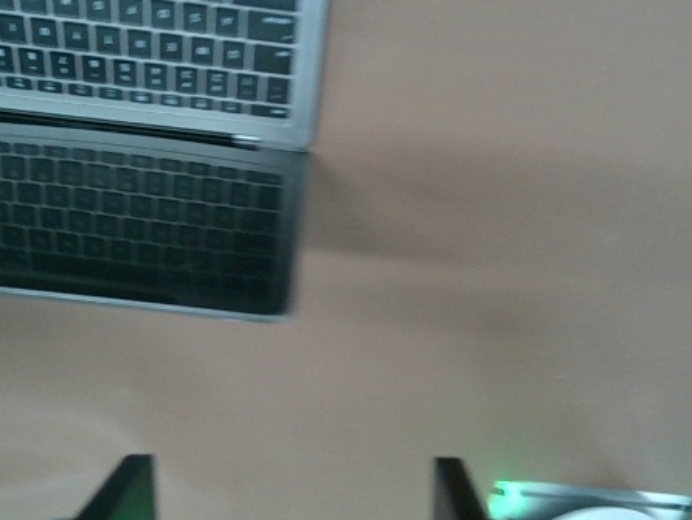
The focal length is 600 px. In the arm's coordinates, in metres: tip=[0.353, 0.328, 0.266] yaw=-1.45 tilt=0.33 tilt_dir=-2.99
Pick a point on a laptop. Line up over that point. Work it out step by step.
Laptop: pixel (79, 69)
Where the gripper would land: (312, 176)
Error right in the picture ≈ -0.143 m
Error up in the picture ≈ 0.076 m
Picture right, in the arm's axes = (cos(yaw), sin(yaw)) = (cos(-1.45), sin(-1.45)) = (0.121, -0.993)
Picture up, in the arm's axes = (-sin(yaw), cos(yaw)) = (0.993, 0.121)
Move = error right * picture right + error up * picture up = -0.143 * (0.121, -0.993) + 0.076 * (0.993, 0.121) = (0.058, 0.151) m
Goal = tip + move = (0.353, 0.328) + (0.058, 0.151) = (0.411, 0.479) m
Length of the move = sqrt(0.058^2 + 0.151^2) = 0.162 m
Lined up before moving (within 0.02 m)? 0.162 >= 0.02, so no
